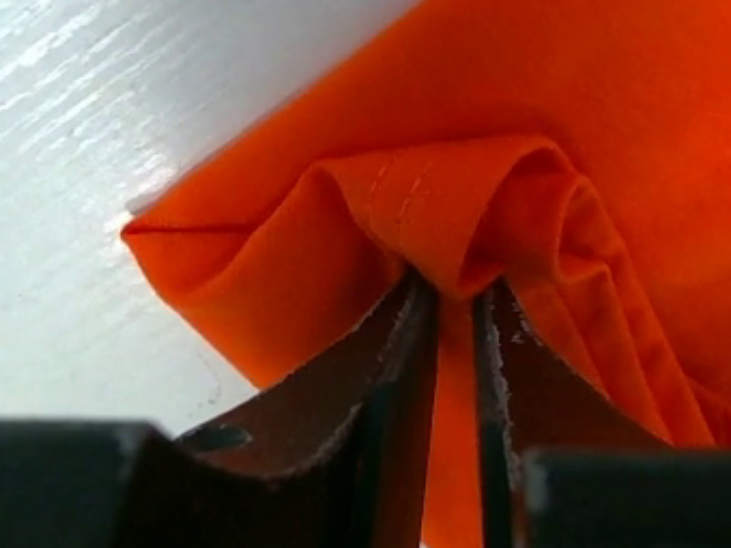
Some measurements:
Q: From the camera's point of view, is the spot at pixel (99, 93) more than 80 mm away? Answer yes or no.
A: Yes.
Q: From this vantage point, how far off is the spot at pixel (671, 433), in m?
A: 0.164 m.
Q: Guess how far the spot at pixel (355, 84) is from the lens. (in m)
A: 0.130 m.
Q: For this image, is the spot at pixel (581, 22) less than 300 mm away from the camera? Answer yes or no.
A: Yes.
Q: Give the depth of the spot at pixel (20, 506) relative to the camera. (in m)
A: 0.035 m.
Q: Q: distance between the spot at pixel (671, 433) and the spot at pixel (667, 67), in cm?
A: 7.4 cm.
